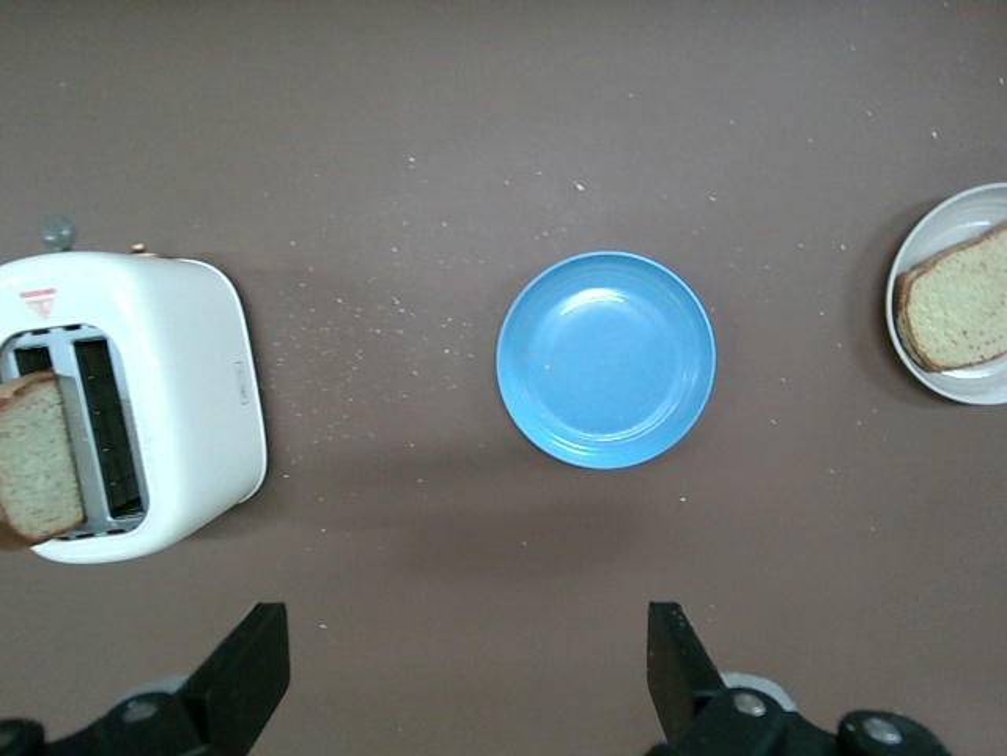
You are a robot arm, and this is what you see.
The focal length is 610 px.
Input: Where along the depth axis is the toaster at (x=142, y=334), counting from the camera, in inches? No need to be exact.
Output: about 16 inches
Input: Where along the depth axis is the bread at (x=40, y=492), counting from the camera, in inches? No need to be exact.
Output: about 16 inches
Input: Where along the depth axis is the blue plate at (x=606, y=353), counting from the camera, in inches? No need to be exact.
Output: about 22 inches
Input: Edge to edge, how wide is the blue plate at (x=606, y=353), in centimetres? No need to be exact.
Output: about 20 centimetres
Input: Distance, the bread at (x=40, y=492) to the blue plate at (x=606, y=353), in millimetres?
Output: about 444 millimetres
